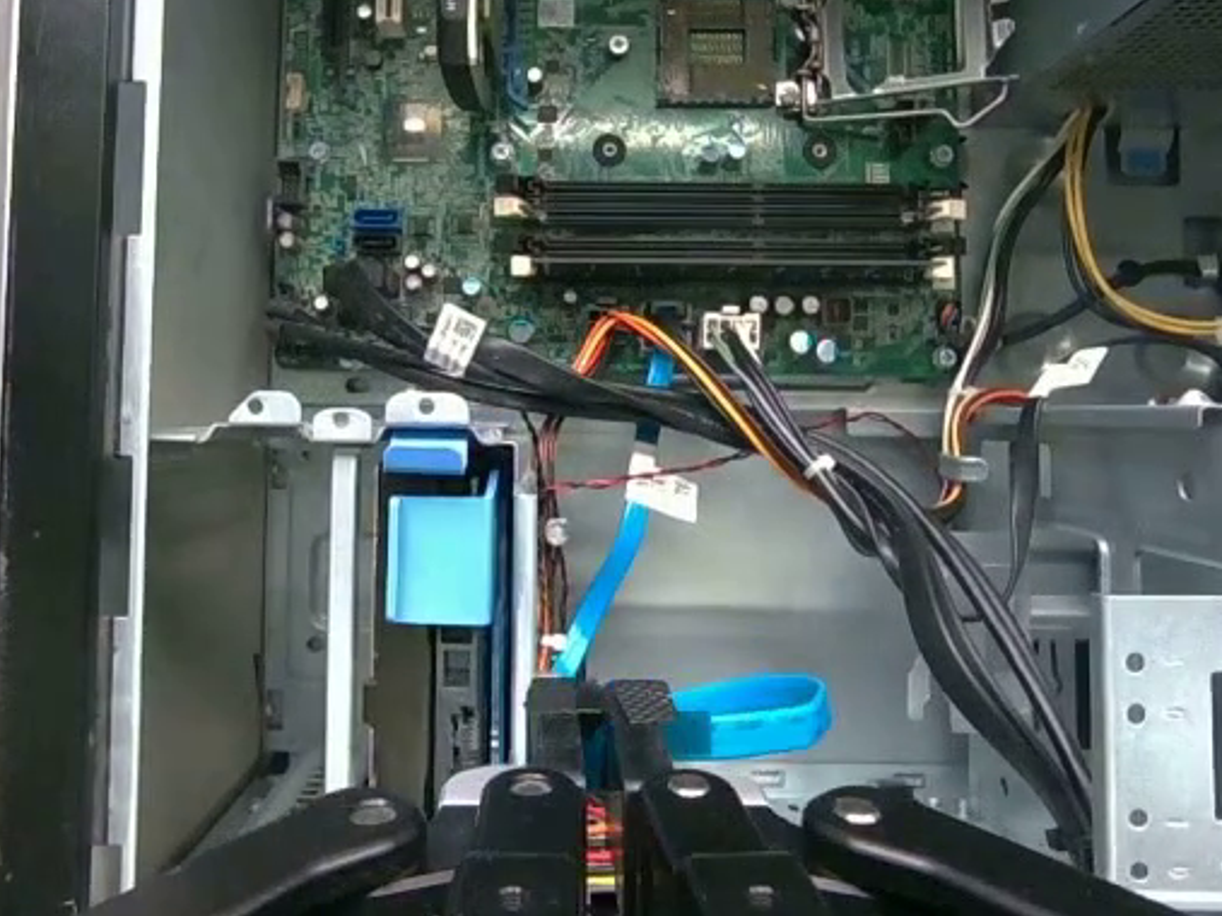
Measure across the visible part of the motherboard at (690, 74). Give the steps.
Physical size ~ 23.0 cm
Endpoints: (285, 74), (929, 74)
Apparent size = 929 - 285 = 644 px
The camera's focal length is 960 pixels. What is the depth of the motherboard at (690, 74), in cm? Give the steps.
Depth = focal length * physical size / apparent size = 960 * 23.0 / 644 = 34.3 cm
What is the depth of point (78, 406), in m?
0.185
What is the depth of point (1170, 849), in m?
0.185
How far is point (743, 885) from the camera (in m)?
0.089
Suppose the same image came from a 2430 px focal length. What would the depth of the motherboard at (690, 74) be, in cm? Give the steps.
Depth = focal length * physical size / apparent size = 2430 * 23.0 / 644 = 86.8 cm
